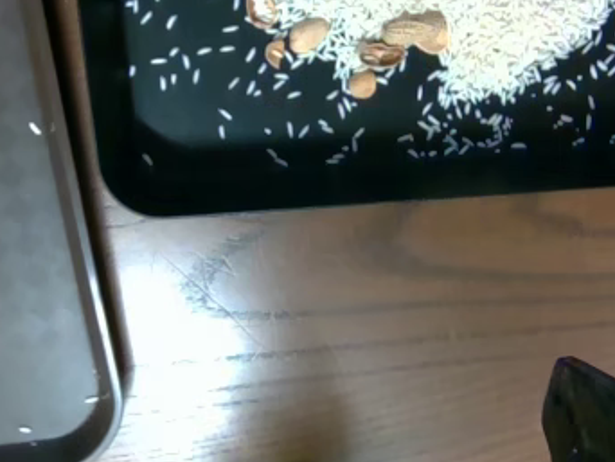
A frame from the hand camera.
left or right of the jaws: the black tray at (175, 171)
left
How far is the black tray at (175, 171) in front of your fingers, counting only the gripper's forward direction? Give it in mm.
188
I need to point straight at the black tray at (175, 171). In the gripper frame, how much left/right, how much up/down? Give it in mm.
left by 34, down by 34
